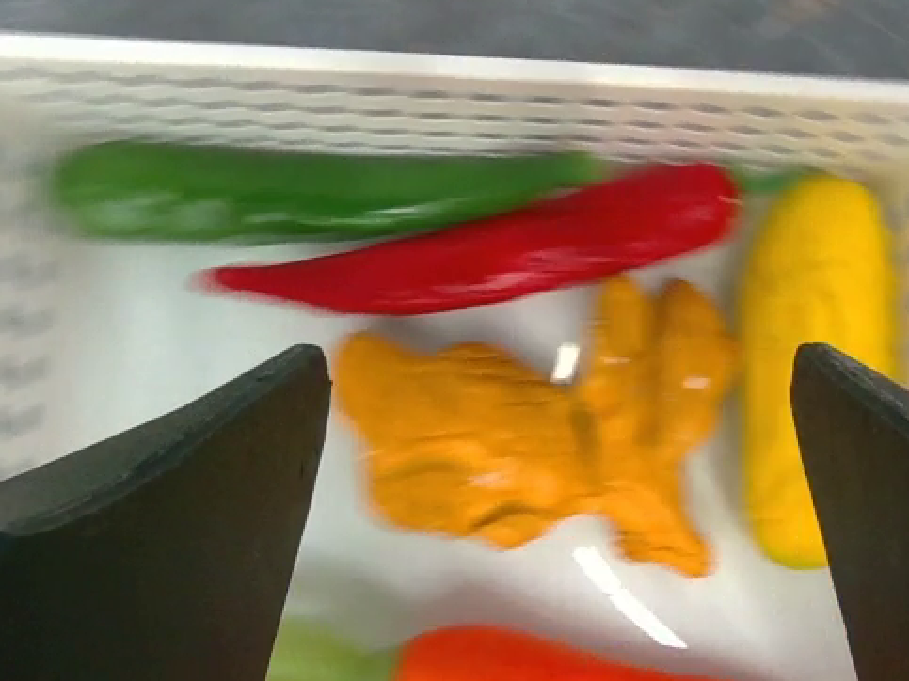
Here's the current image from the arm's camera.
Prompt: Sorting the image centre and the red chili at column 657, row 213 by x descending, which comes first, the object or the centre?
Response: the object

Prompt: If something struck the green pepper at column 136, row 190 on its right as seen in the photo, would the green pepper at column 136, row 190 move toward the edge or the middle of the frame?
Response: the edge

Prompt: If the red chili at column 657, row 213 had been mistakenly moved to exactly where the green pepper at column 136, row 190 is, which way would it need to go back in the image, right or left?
Response: right

